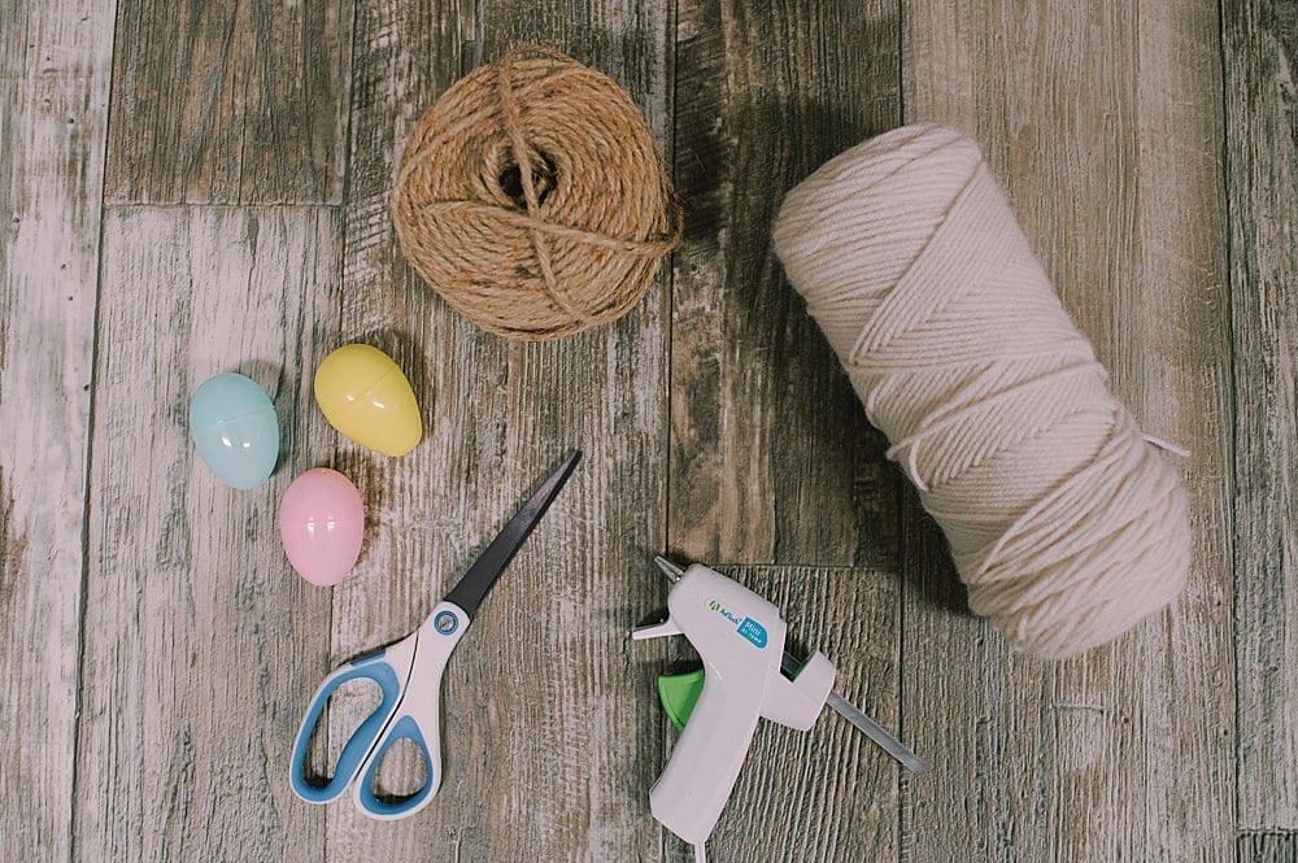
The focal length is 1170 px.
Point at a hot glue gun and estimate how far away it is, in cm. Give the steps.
Position in the image: (735, 694)
Opposite edges: (698, 848), (740, 585)
Span in the image = sqrt((740 - 698)**2 + (848 - 585)**2) = 266 px
True span ~ 12.4 cm
Depth = focal length * true span / span in the image = 1170 * 12.4 / 266 = 54.5 cm
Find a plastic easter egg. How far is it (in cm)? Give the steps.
Position in the image: (322, 526)
Opposite edges: (319, 467), (323, 587)
Span in the image = sqrt((323 - 319)**2 + (587 - 467)**2) = 120 px
True span ~ 5.7 cm
Depth = focal length * true span / span in the image = 1170 * 5.7 / 120 = 55.6 cm
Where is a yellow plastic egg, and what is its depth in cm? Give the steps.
Position in the image: (369, 400)
Opposite edges: (329, 356), (413, 448)
Span in the image = sqrt((413 - 329)**2 + (448 - 356)**2) = 125 px
True span ~ 5.9 cm
Depth = focal length * true span / span in the image = 1170 * 5.9 / 125 = 55.2 cm
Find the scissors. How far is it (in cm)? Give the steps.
Position in the image: (414, 679)
Opposite edges: (329, 801), (570, 450)
Span in the image = sqrt((570 - 329)**2 + (801 - 450)**2) = 426 px
True span ~ 20.6 cm
Depth = focal length * true span / span in the image = 1170 * 20.6 / 426 = 56.6 cm
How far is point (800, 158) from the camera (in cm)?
58.8
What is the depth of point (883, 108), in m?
0.59
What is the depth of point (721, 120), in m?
0.59
